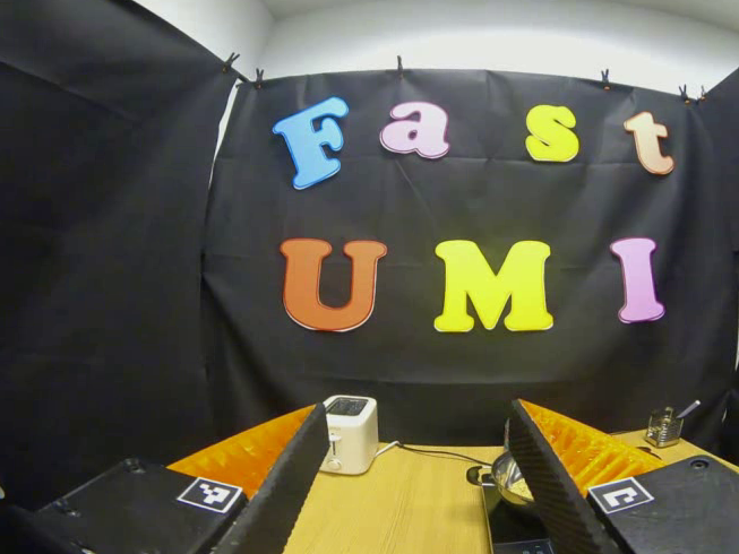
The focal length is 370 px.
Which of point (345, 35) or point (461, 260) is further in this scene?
point (345, 35)

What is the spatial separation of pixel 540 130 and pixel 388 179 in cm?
54.8

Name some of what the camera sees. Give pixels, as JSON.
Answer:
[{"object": "induction cooktop", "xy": [520, 543]}]

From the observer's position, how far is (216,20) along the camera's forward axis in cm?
184.0

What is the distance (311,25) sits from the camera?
2.183 m

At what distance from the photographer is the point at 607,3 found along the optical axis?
1.443m

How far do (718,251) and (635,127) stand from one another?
59.1 centimetres

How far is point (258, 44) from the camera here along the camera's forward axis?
91.19 inches

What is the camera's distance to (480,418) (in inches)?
36.35

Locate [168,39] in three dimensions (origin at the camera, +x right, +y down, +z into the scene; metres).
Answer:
(-0.818, -0.964, 0.912)

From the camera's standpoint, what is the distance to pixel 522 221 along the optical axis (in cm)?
99.0

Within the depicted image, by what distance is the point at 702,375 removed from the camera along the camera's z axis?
2.371ft

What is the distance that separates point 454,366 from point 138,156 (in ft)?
3.909

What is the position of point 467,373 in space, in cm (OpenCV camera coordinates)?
(26.8, 31.3, 95.9)

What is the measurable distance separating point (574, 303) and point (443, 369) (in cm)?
43.6

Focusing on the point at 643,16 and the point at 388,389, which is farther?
the point at 643,16

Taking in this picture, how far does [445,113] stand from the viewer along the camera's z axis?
110.1cm
